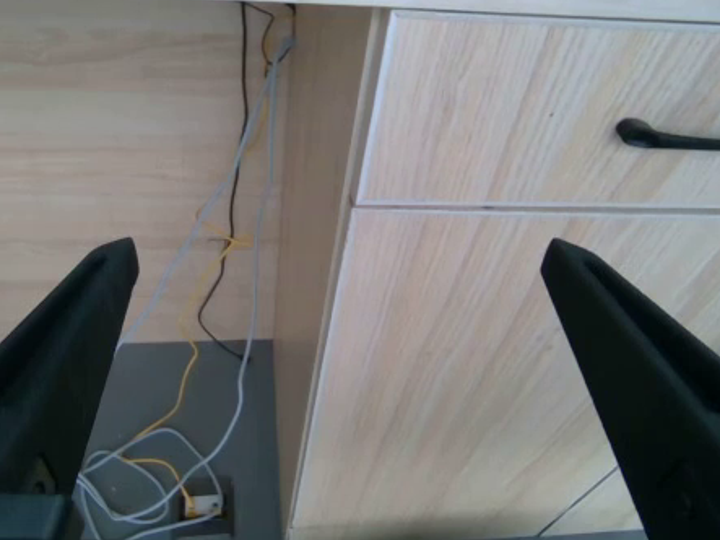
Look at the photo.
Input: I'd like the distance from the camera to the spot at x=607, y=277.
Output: Approximately 4.8 in
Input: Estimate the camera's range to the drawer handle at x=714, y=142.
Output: Approximately 14.0 in
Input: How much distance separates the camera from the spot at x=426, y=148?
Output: Approximately 13.5 in
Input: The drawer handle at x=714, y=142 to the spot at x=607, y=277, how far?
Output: Approximately 11.7 in
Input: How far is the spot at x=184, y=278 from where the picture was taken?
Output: Approximately 40.0 in
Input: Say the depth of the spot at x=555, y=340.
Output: Approximately 20.8 in
